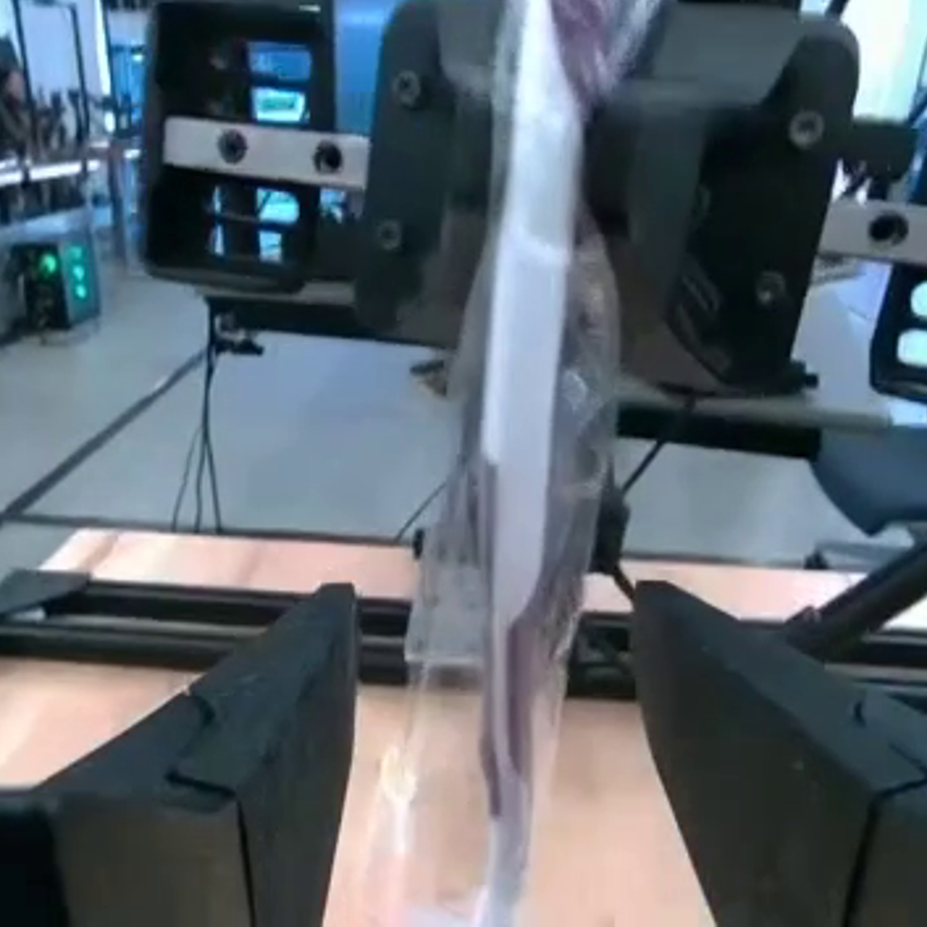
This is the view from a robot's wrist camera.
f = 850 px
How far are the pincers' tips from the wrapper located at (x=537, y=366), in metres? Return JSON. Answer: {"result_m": 0.033}
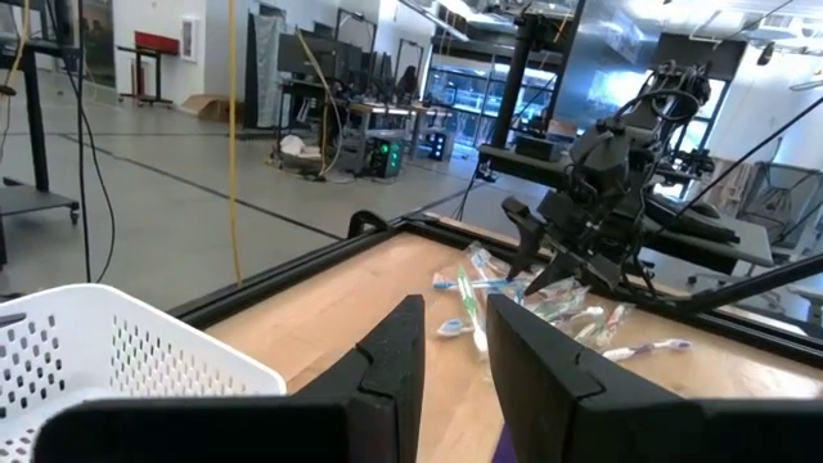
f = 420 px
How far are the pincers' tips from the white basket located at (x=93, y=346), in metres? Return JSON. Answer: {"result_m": 0.319}
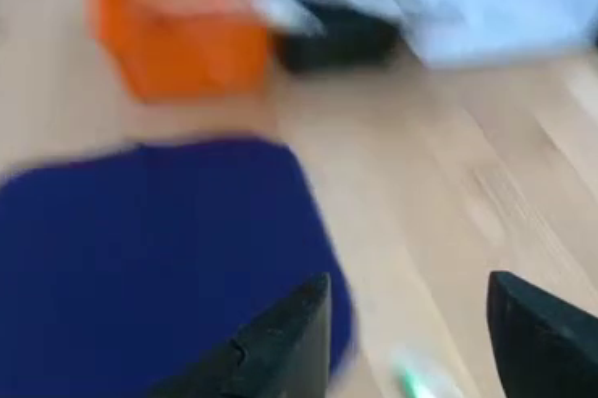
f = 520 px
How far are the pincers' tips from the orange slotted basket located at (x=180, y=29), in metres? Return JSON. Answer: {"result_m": 0.274}
